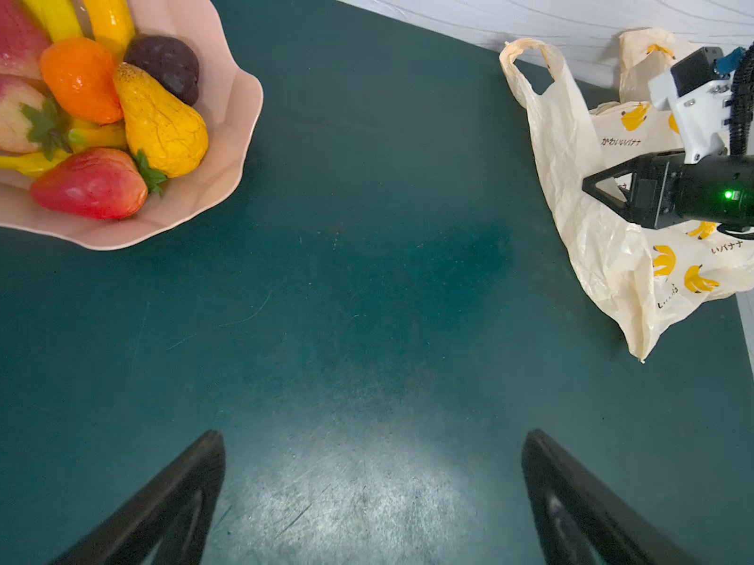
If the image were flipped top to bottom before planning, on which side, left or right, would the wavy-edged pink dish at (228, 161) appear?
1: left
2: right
1: left
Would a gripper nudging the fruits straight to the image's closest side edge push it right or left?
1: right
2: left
2: left
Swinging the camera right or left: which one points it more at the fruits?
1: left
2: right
1: left
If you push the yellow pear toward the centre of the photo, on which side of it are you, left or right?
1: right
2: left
2: left
